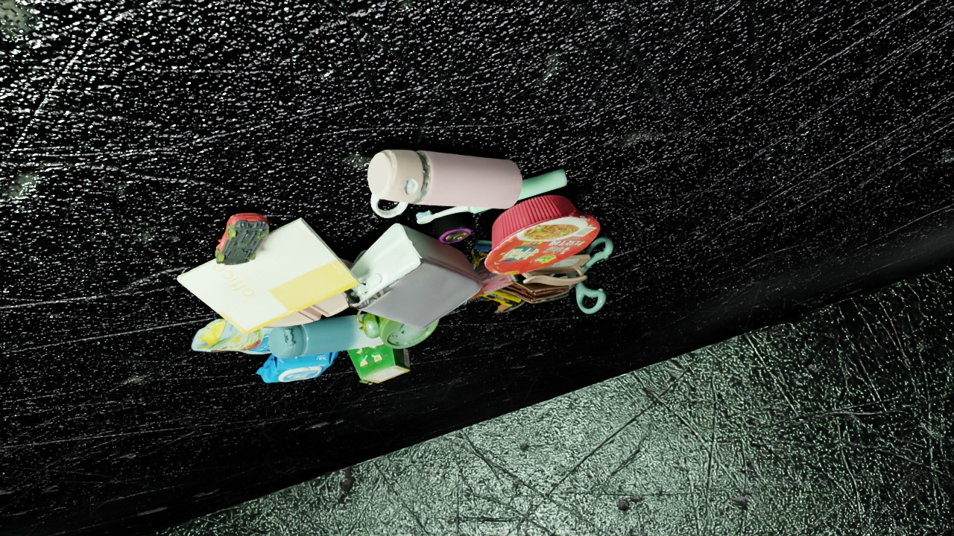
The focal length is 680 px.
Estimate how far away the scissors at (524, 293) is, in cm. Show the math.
Edge pixels: (481, 290), (567, 295)
Physical span parallel to the image plane: about 18.0 cm
Span in the image = sqrt((567 - 481)^2 + (295 - 290)^2) = 86 px
Distance = focal length * physical span / span in the image = 680 * 18.0 / 86 = 142.3 cm
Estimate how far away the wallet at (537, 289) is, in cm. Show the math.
Edge pixels: (503, 288), (570, 290)
Physical span parallel to the image plane: about 12.7 cm
Span in the image = sqrt((570 - 503)^2 + (290 - 288)^2) = 67 px
Distance = focal length * physical span / span in the image = 680 * 12.7 / 67 = 128.9 cm
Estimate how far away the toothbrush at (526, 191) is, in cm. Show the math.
Edge pixels: (416, 222), (566, 176)
Physical span parallel to the image plane: about 22.5 cm
Span in the image = sqrt((566 - 416)^2 + (222 - 176)^2) = 157 px
Distance = focal length * physical span / span in the image = 680 * 22.5 / 157 = 97.5 cm
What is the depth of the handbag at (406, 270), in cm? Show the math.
Edge pixels: (358, 256), (461, 304)
Physical span parallel to the image plane: about 17.7 cm
Span in the image = sqrt((461 - 358)^2 + (304 - 256)^2) = 114 px
Distance = focal length * physical span / span in the image = 680 * 17.7 / 114 = 105.6 cm
